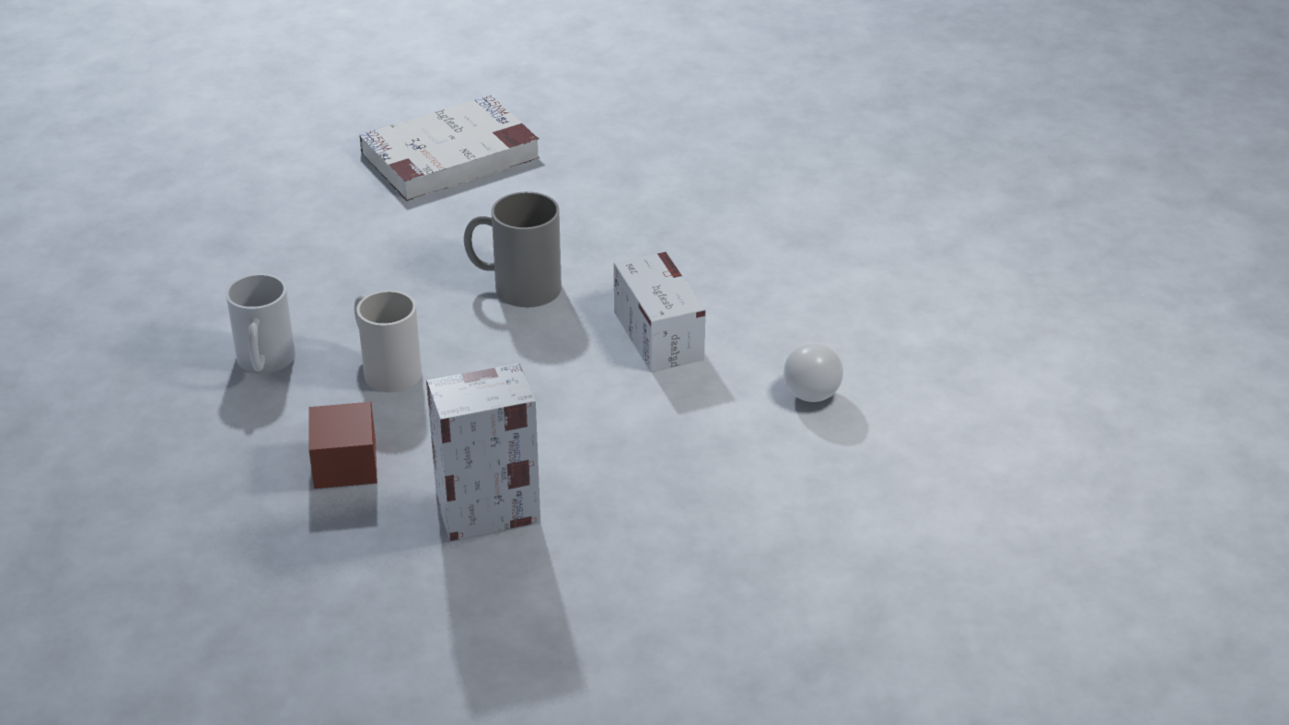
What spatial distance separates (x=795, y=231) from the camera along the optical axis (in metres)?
2.356

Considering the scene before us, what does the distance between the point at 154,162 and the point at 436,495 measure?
0.799 m

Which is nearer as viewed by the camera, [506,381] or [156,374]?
[506,381]

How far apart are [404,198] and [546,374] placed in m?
0.414

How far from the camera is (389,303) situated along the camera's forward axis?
209.8 cm

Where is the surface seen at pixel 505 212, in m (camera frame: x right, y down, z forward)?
(-0.165, -0.178, 2.223)

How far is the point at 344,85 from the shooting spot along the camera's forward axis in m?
2.642

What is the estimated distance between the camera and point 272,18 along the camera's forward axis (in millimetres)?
2798

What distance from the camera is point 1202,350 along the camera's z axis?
7.103ft

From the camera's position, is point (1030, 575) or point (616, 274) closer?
point (1030, 575)

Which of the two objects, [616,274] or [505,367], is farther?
[616,274]

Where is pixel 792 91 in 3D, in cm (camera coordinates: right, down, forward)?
(20.9, -38.3, 263.3)

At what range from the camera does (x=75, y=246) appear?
91.48 inches

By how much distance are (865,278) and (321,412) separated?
69.7cm

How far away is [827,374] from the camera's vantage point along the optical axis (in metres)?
2.046

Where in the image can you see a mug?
(389, 339)

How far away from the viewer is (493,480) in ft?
6.153

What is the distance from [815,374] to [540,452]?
312 millimetres
